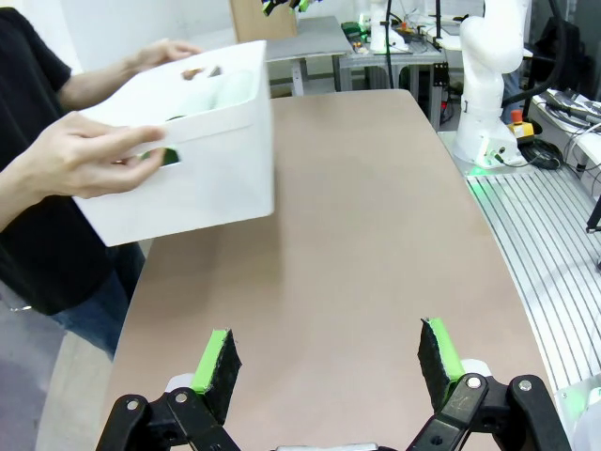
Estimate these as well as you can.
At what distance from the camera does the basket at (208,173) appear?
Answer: 36.5 cm.
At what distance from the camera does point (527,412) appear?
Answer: 6.9 cm.
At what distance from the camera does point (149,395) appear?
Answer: 39.0 cm.
